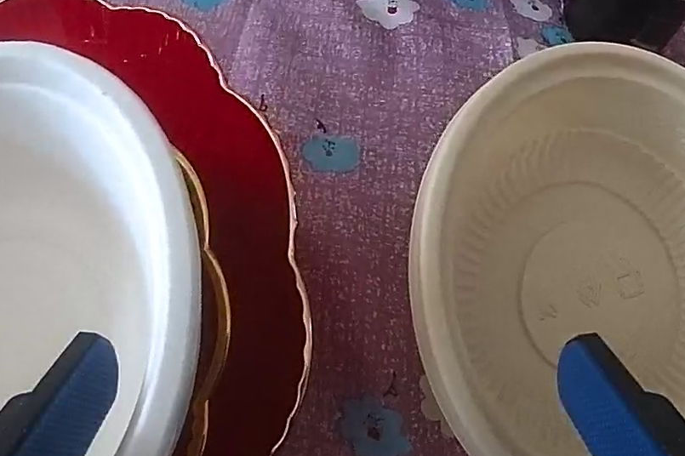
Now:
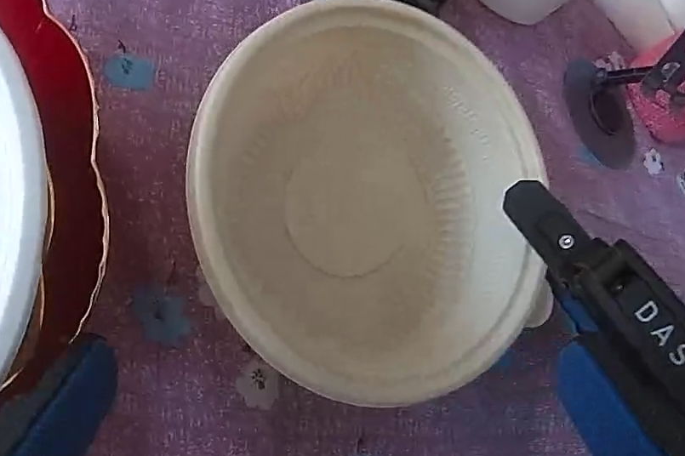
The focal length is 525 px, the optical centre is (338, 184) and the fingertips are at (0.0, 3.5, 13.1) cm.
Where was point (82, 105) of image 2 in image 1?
[275, 192]
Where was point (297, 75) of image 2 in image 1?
[525, 140]
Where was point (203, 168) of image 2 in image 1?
[430, 257]
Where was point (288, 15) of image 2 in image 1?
[509, 73]
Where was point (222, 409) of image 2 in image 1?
out of view
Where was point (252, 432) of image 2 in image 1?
out of view
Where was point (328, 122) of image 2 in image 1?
[562, 193]
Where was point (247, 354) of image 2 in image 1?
out of view
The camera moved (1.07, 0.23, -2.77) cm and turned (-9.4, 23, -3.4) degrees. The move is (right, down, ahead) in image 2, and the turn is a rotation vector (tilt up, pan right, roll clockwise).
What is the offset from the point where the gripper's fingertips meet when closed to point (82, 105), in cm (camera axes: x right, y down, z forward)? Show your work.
In image 1: (275, 192)
Lens distortion: too large to triangulate
Estimated depth ≈ 13.8 cm
Right of the camera ≈ -7.4 cm
Down from the camera ≈ -2.3 cm
From the fingertips = (right, down, depth) - fingertips = (-7.4, -2.3, 13.8) - (0.0, 3.5, 13.1) = (-7.4, -5.8, 0.7) cm
Between the fingers? no
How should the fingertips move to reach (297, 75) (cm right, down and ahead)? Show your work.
In image 1: (525, 140)
Lens distortion: too large to triangulate
Estimated depth ≈ 19.9 cm
Right of the camera = (x - centre x) * depth / focal length = (297 - 338) * 19.9 / 525 = -1.6 cm
Down from the camera = (y - centre y) * depth / focal length = (75 - 184) * 19.9 / 525 = -4.1 cm
From the fingertips = (right, down, depth) - fingertips = (-1.6, -4.1, 19.9) - (0.0, 3.5, 13.1) = (-1.6, -7.6, 6.8) cm
Between the fingers? no
